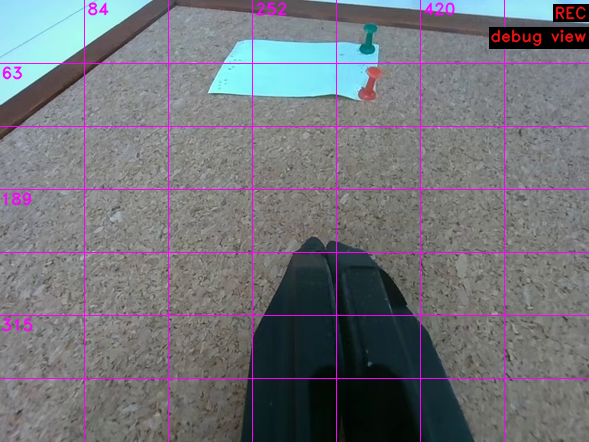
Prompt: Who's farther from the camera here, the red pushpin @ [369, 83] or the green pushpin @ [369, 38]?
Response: The green pushpin

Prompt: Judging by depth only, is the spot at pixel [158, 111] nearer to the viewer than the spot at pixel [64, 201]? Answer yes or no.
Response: No

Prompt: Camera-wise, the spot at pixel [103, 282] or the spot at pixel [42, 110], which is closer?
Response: The spot at pixel [103, 282]

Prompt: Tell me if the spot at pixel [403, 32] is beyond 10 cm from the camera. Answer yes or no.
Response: Yes

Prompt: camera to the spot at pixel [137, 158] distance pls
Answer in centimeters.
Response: 14.0 cm

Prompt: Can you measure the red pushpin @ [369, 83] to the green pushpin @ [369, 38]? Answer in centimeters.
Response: 4.4 cm

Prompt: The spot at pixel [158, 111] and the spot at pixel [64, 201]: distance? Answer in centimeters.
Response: 5.6 cm

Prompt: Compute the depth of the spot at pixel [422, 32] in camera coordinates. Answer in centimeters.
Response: 18.8 cm

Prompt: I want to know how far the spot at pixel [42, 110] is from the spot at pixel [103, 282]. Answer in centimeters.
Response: 10.9 cm

